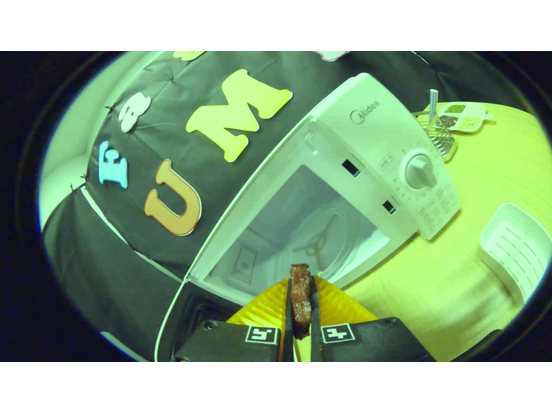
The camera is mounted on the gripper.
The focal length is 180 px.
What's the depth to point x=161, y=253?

approximately 28.7 inches

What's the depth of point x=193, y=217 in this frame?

approximately 26.2 inches

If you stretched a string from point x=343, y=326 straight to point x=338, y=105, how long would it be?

approximately 6.5 inches

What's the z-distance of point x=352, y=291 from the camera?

approximately 10.2 inches

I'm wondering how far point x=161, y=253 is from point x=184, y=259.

approximately 5.9 inches

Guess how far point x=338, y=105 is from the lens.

approximately 4.4 inches

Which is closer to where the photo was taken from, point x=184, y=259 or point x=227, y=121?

point x=227, y=121

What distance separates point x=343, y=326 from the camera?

approximately 2.3 inches

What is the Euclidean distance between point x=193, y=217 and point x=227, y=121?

approximately 17.5 inches

